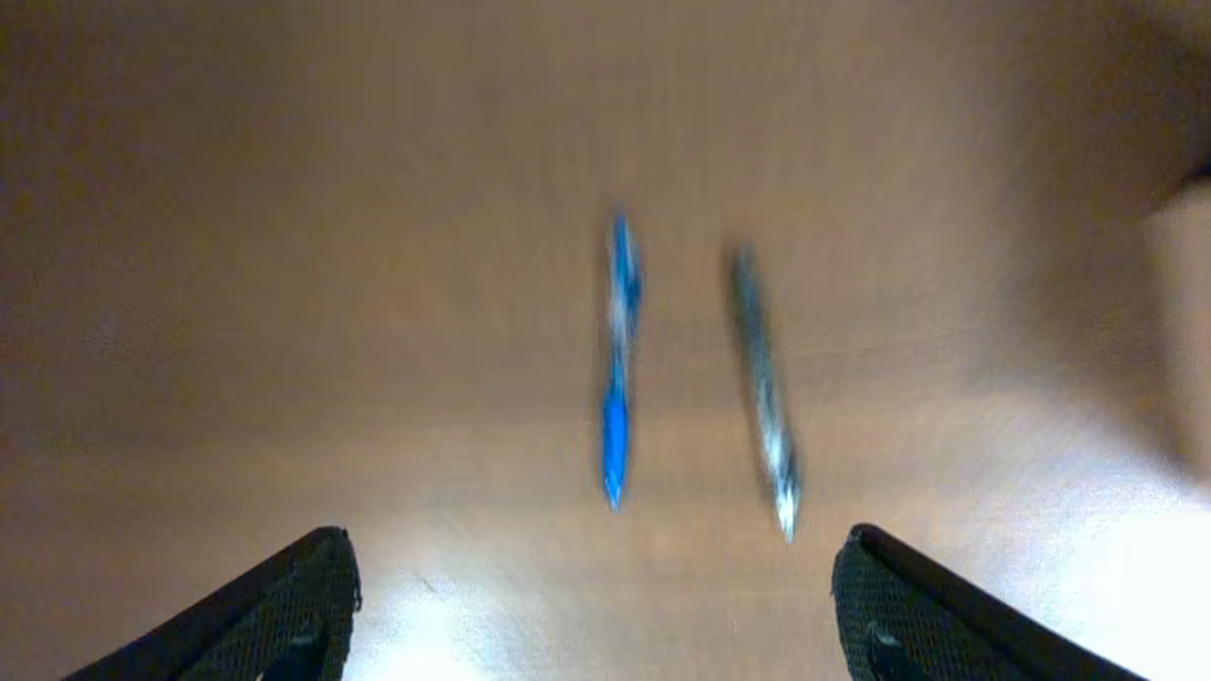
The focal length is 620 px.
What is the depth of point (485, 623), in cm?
34.2
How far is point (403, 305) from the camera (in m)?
0.34
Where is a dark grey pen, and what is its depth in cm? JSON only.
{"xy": [780, 454], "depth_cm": 30.8}
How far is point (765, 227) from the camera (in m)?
0.30
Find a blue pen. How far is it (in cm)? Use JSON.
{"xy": [625, 258], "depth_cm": 31.7}
